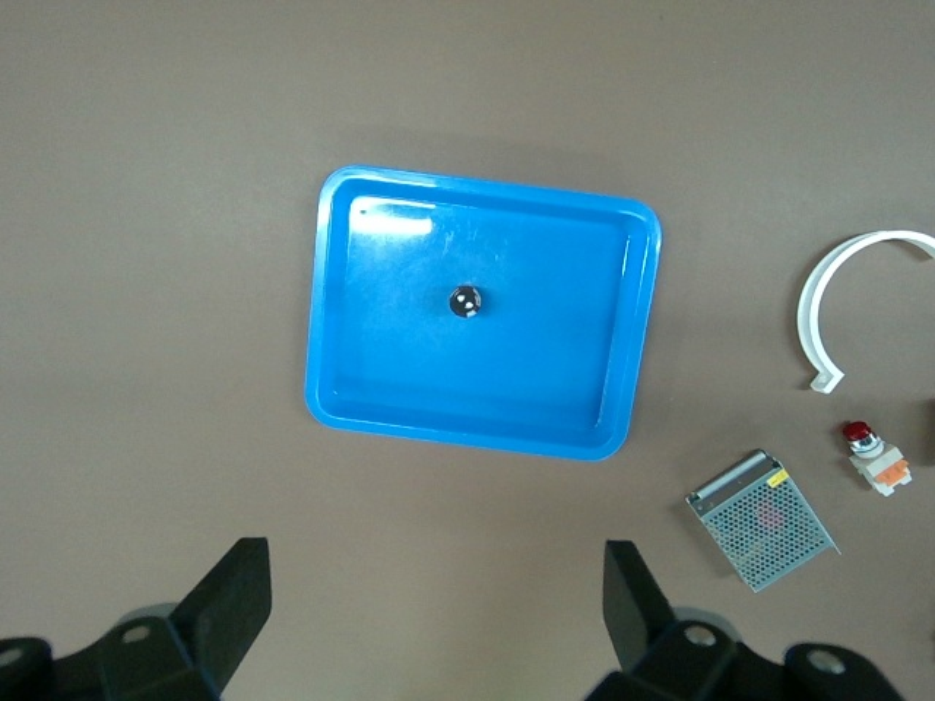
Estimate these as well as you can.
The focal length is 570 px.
Quick check: width of the blue tray? Answer: Around 33.6 cm.
The blue tray — depth? Answer: Around 60.2 cm.
